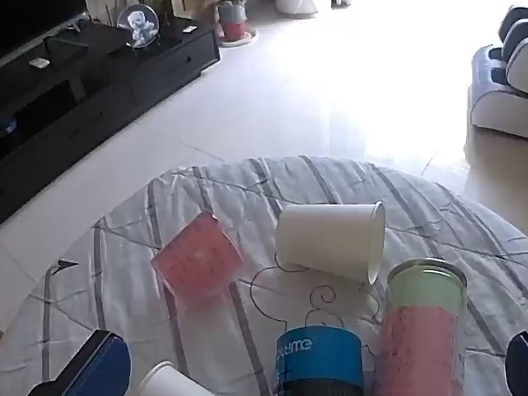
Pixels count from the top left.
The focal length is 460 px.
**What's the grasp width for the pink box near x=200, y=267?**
67 mm

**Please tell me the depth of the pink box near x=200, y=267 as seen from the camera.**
364 mm from the camera.

